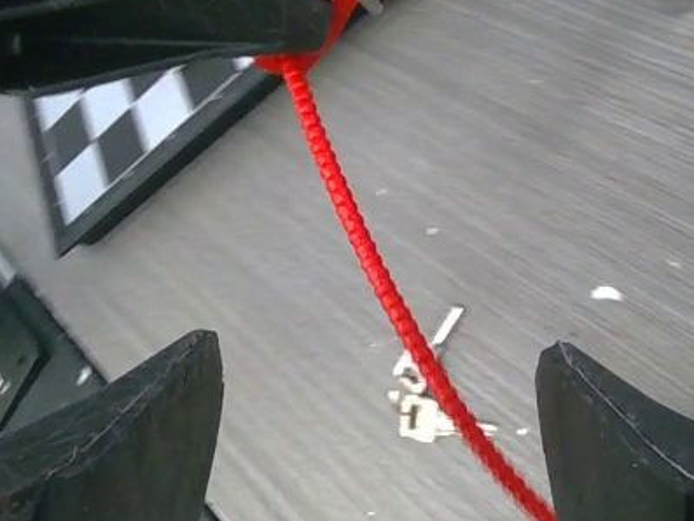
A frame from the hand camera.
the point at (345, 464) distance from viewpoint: 13.2 inches.
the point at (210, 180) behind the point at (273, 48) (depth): 9.1 inches.
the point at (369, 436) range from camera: 13.1 inches.
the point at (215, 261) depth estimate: 15.9 inches.
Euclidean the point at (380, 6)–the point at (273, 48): 7.9 inches.
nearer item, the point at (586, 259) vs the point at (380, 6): The point at (586, 259).
